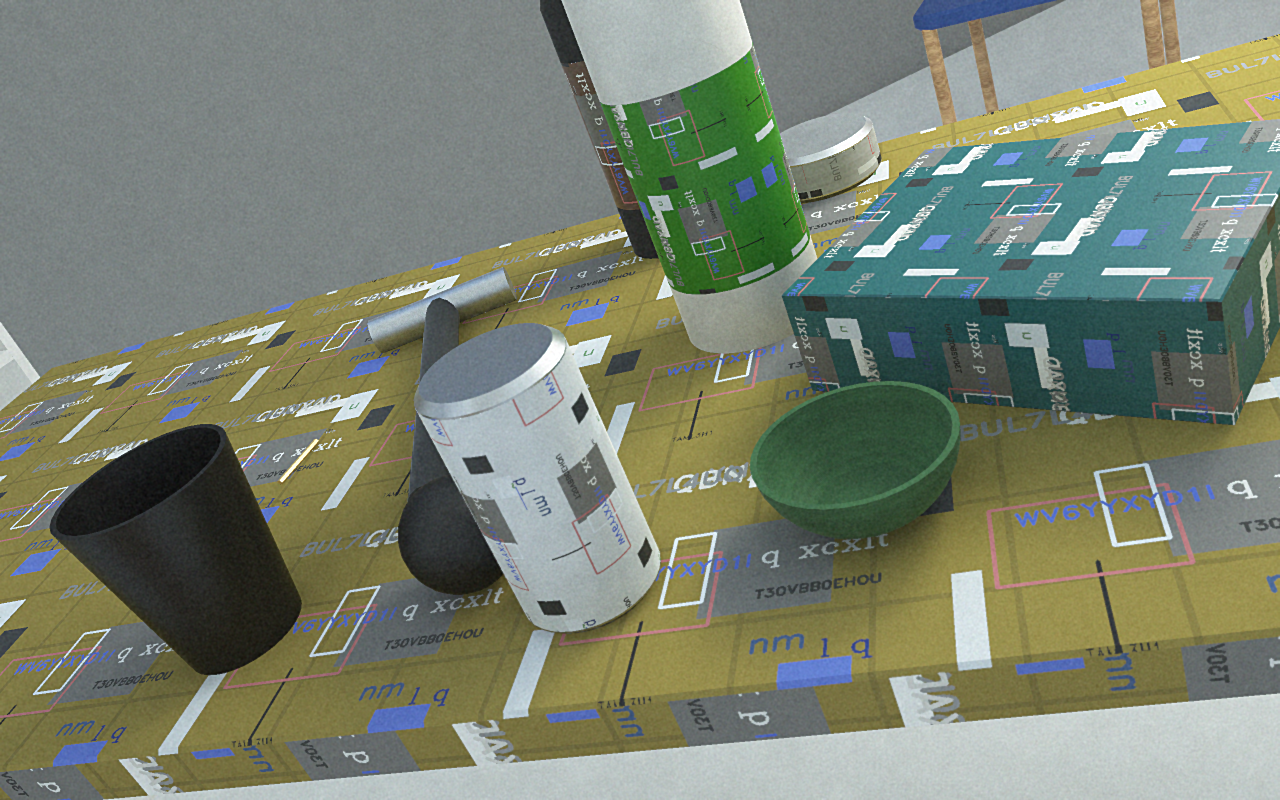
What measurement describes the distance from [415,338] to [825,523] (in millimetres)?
470

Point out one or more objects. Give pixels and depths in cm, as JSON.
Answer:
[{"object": "can", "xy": [831, 154], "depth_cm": 76.2}]

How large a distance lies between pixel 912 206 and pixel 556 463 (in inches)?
10.32

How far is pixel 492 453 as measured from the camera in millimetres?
420

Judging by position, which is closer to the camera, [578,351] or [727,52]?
[727,52]

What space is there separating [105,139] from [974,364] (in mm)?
2668

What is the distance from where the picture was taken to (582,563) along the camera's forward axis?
44.8 cm

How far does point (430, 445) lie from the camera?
614 mm

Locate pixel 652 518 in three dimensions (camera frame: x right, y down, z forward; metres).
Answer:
(0.006, 0.057, 0.523)

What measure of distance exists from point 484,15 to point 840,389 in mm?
2589

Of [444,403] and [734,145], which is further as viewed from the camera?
[734,145]

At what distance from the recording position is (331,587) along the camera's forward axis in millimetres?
573

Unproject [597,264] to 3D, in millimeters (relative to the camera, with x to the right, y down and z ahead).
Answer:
(-32, -103, 831)

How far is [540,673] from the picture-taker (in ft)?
1.498

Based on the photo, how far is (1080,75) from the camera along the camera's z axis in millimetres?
2809

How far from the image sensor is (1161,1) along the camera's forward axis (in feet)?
7.346

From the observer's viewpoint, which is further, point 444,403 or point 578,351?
point 578,351

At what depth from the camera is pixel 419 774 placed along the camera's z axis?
4.902 ft
